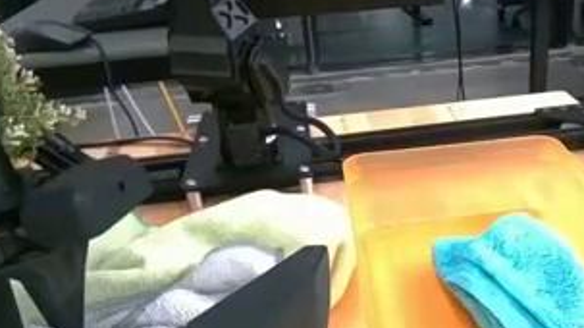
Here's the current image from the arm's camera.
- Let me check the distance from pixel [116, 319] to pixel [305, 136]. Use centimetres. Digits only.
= 30.4
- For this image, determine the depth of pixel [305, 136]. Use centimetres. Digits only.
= 65.7
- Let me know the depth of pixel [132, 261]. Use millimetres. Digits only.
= 456
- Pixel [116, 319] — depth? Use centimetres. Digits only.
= 40.6
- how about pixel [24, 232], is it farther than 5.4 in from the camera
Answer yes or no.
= yes
